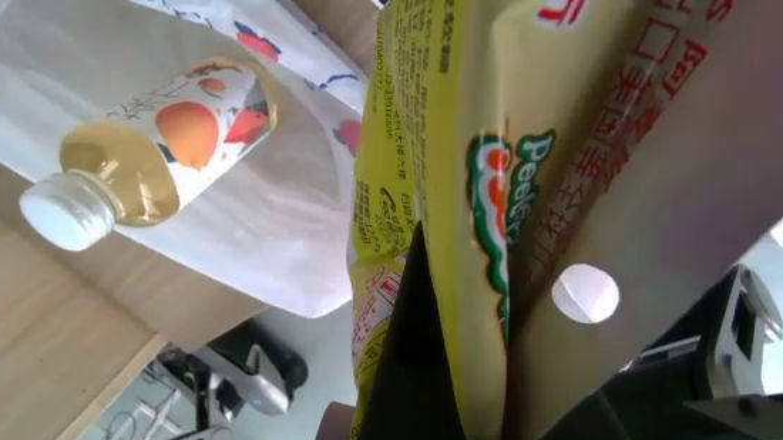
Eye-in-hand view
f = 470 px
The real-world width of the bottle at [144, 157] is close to 7 cm.
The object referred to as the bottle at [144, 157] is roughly 18 cm long.
